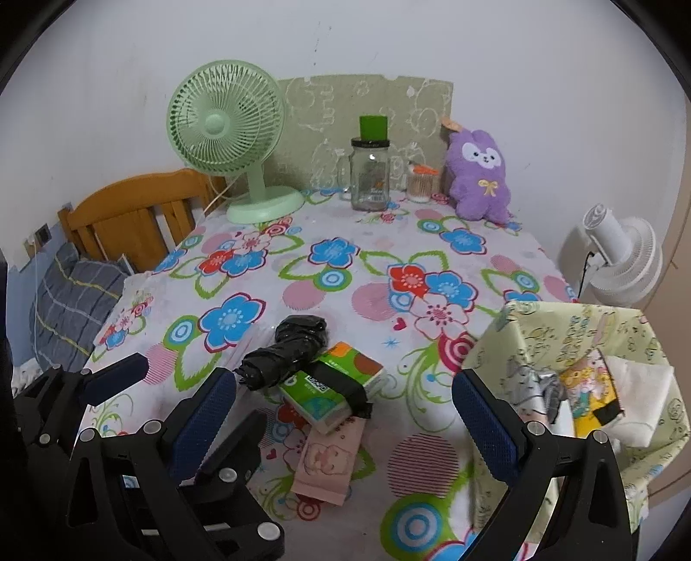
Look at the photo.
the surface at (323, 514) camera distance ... 14.3 cm.
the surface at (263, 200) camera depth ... 51.6 cm.
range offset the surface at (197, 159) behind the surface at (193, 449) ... 29.8 cm.
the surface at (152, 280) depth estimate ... 36.3 cm.
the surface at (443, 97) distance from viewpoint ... 43.3 cm.
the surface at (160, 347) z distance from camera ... 26.0 cm.
